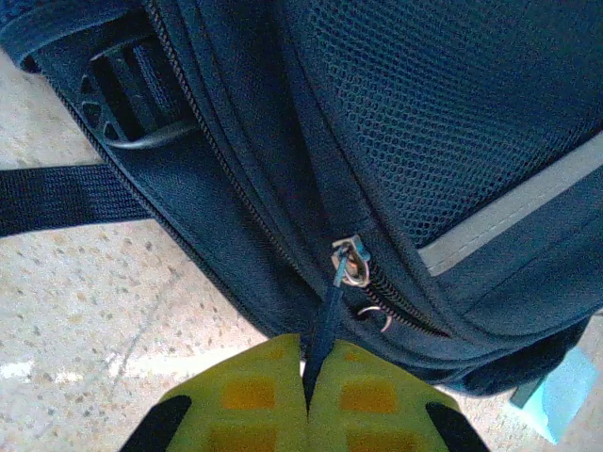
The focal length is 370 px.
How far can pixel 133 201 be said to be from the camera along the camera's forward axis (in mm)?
155

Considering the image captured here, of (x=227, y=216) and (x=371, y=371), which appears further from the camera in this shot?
(x=227, y=216)

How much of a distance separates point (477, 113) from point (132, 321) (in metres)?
0.168

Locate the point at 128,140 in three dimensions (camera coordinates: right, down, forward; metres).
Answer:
(-0.061, -0.030, 0.129)

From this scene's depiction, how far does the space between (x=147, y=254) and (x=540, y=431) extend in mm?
360

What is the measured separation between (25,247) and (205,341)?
0.089 meters

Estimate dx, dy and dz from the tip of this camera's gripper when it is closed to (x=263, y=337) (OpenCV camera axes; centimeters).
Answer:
(-2.2, 2.6, 10.5)

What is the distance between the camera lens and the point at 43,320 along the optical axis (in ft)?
0.504

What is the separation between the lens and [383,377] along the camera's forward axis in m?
0.070

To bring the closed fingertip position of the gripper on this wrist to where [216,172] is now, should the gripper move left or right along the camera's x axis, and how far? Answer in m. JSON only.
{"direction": "left", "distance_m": 0.033}

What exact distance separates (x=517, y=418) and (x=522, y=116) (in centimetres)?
29.0

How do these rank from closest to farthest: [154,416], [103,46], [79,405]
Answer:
1. [154,416]
2. [103,46]
3. [79,405]

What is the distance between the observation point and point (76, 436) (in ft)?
0.551

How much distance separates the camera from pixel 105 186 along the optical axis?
151 mm

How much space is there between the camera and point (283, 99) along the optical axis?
10.8 centimetres

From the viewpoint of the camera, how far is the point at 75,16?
114 millimetres

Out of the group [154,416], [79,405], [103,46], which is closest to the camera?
[154,416]

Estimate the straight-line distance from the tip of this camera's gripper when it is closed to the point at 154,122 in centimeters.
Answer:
9.6

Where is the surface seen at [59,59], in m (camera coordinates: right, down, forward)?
(-0.080, -0.055, 0.120)

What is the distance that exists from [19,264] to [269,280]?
0.101 m

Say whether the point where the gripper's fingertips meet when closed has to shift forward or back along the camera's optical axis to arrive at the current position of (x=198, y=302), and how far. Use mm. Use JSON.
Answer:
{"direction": "forward", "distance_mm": 86}

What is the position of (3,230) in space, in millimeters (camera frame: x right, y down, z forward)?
(-114, 2, 139)

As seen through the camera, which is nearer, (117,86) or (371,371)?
(371,371)

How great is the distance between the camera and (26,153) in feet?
0.459

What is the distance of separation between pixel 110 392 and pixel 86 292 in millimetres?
51

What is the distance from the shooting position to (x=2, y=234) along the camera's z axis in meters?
0.139

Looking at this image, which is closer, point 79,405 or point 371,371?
point 371,371
